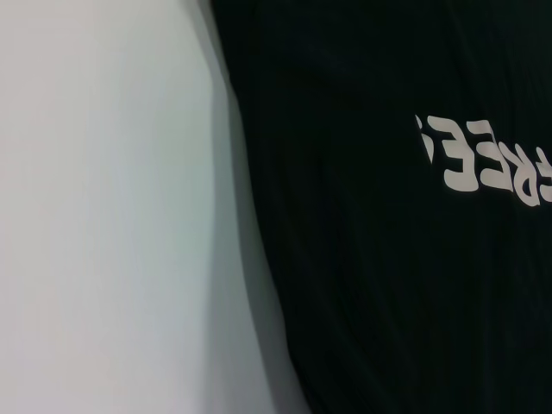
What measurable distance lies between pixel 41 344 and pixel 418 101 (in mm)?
258

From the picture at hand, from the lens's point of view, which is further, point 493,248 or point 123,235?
point 493,248

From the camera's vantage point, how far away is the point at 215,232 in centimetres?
21.2

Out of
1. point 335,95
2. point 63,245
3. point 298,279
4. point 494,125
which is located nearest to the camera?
point 63,245

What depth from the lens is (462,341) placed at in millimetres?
266

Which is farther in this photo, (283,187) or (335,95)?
(335,95)

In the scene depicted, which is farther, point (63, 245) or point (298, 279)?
point (298, 279)

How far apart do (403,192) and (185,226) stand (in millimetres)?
130

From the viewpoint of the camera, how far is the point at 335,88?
28.2cm

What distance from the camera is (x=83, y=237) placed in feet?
0.589

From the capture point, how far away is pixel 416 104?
32.6 cm

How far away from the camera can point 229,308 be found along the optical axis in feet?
0.663

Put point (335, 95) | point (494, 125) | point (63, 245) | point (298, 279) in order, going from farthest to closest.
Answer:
point (494, 125) → point (335, 95) → point (298, 279) → point (63, 245)

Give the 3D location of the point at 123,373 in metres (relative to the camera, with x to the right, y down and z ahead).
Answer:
(-0.047, 0.053, 0.171)

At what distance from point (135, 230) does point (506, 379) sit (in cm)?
20.9

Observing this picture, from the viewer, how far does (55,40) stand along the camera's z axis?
203 mm

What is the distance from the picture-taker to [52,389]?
15.7cm

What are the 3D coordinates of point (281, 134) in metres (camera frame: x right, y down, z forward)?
(0.005, -0.035, 0.246)

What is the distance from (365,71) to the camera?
0.303 m

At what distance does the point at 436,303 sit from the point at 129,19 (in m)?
0.197

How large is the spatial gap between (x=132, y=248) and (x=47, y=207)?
31mm

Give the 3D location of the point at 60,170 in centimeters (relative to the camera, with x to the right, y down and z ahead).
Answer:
(-7.3, -1.4, 18.4)
